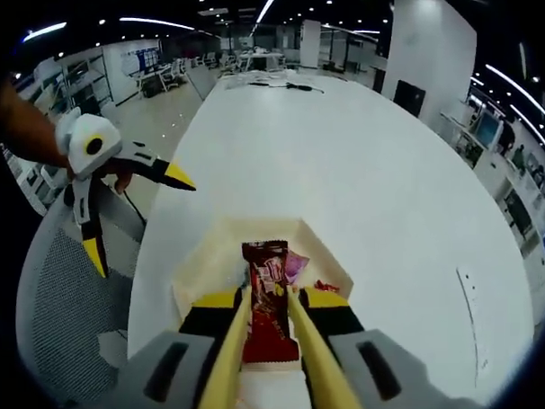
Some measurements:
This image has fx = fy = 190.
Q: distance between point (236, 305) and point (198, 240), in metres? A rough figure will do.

0.21 m

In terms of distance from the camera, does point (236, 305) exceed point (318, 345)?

Yes

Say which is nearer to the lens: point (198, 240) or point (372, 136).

Point (198, 240)

